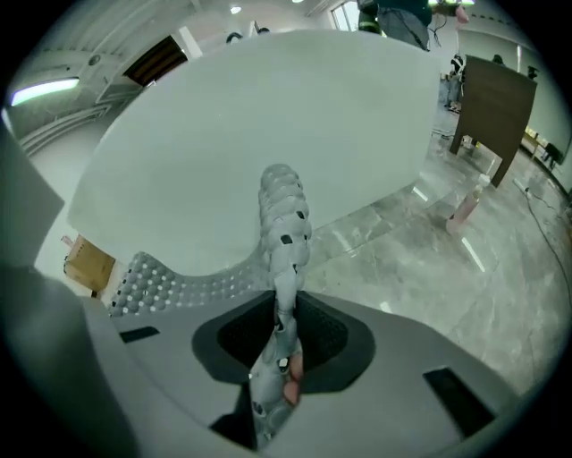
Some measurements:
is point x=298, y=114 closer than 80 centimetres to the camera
Yes
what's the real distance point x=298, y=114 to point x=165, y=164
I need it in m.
Around 0.437 metres
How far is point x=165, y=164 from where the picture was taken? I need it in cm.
Around 32.3 centimetres
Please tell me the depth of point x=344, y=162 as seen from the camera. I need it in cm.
Around 43.2 centimetres
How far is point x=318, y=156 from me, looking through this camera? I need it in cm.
Around 40.5 centimetres
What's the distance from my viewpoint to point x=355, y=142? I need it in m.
Around 0.400 metres
